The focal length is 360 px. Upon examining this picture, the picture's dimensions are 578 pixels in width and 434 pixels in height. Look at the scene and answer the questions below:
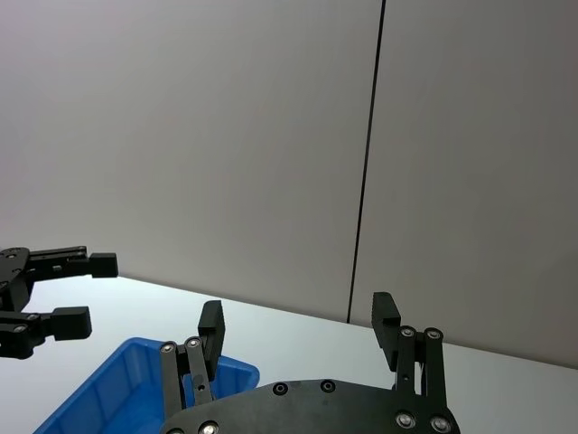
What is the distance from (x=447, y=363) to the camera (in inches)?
19.98

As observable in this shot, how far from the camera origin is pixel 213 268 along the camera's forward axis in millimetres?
628

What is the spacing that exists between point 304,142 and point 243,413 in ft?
1.44

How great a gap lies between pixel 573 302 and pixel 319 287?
34.9 centimetres

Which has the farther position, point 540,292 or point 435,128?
point 540,292

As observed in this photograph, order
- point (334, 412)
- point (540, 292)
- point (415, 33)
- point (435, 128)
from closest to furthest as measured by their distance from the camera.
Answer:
point (334, 412)
point (415, 33)
point (435, 128)
point (540, 292)

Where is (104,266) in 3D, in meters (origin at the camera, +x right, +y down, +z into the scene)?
(-0.142, 0.038, 0.276)

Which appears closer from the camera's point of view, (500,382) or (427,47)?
(427,47)

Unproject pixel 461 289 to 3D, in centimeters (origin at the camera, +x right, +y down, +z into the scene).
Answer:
(25.4, 10.5, 51.5)

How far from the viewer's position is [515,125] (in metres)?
0.42

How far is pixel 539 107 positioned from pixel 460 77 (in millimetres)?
95

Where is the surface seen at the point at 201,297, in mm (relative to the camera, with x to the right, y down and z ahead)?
(-151, 144, 634)

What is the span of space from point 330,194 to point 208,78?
9.59 inches

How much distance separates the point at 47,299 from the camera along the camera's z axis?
0.62 m

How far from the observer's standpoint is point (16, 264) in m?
0.25

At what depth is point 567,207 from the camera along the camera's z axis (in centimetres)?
43.5

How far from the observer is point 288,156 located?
0.52m

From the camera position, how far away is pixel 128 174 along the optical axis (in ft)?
1.99

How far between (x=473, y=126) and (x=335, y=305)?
33.4cm

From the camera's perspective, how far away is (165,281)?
0.67 meters

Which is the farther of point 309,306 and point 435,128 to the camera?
point 309,306

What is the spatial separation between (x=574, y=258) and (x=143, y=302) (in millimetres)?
649

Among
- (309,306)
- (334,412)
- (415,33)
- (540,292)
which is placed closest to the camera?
(334,412)
